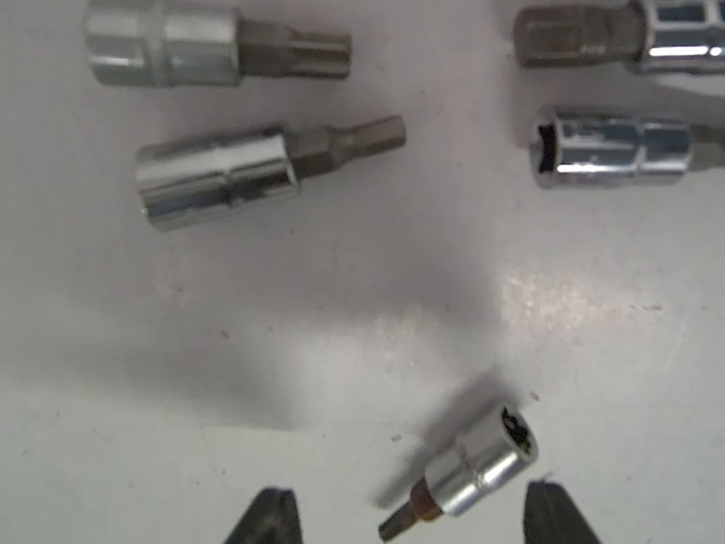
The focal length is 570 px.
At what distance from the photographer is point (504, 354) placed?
0.354 ft

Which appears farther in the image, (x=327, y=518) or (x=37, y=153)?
(x=327, y=518)

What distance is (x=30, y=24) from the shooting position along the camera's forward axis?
0.244ft

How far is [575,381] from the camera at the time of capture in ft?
0.37

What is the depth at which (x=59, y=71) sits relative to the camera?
78mm

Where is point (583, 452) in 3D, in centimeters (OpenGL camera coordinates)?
(4.6, -3.3, -12.2)

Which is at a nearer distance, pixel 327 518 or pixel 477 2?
pixel 477 2

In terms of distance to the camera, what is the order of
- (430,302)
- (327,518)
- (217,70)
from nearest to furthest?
(217,70) → (430,302) → (327,518)

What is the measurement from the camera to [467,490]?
11.5cm

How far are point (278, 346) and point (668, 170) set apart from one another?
0.227 feet

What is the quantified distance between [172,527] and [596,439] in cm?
8.7

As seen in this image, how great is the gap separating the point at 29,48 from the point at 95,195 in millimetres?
21

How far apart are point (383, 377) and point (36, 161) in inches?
2.62

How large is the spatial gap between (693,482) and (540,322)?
5.7cm

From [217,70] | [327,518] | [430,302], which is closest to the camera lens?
[217,70]

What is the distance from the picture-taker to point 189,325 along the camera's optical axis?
0.330 ft

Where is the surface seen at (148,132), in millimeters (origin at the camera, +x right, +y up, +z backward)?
(-31, 20, -83)

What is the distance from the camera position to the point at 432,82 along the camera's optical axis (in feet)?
0.27

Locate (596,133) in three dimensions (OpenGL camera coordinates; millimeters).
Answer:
(34, 19, -80)

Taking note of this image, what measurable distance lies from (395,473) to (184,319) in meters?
0.05

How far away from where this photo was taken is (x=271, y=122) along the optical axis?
0.08 m

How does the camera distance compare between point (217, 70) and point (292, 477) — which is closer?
point (217, 70)

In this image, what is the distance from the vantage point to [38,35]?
2.95 inches
